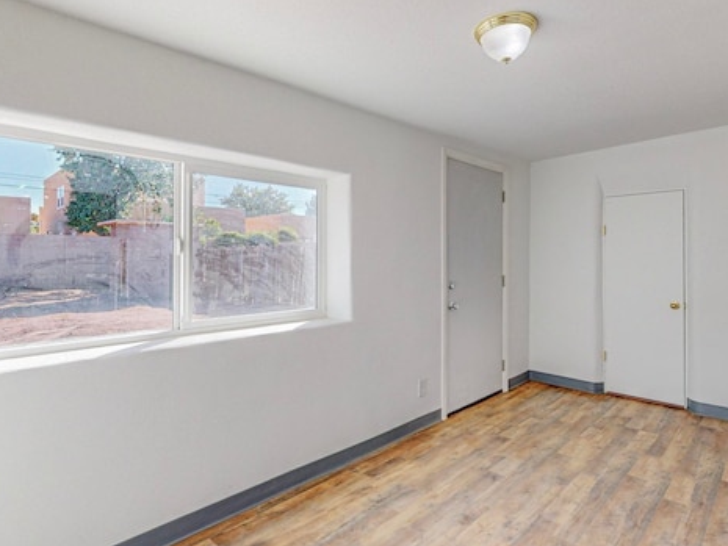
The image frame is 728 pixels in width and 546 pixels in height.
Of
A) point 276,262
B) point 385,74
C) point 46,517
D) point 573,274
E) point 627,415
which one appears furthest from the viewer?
point 573,274

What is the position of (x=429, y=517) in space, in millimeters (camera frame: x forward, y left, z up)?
(2257, -350, -1256)

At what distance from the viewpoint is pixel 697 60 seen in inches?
79.8

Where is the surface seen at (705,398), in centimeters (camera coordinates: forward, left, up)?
(334, -282, -103)

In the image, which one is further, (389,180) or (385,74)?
(389,180)

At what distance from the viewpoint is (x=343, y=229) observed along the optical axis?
2.90 metres

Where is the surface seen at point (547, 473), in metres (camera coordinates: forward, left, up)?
(2.62, -1.14, -1.23)

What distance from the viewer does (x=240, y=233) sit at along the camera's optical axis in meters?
2.62

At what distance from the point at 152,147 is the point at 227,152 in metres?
0.34

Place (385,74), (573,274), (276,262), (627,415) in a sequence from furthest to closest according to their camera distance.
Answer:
(573,274) > (627,415) > (276,262) > (385,74)

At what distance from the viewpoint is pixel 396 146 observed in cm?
314

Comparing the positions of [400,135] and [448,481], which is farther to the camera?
[400,135]

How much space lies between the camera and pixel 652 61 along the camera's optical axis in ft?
6.77

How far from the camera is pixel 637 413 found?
11.4ft

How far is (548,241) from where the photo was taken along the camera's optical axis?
4.31m

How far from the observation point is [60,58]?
1.84m

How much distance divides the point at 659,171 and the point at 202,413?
3.96m

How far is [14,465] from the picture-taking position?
5.89 ft

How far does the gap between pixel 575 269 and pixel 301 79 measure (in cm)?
316

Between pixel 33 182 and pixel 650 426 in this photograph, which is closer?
pixel 33 182

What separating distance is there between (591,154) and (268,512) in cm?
397

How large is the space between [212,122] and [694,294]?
382 centimetres

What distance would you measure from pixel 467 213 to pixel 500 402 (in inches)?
68.9
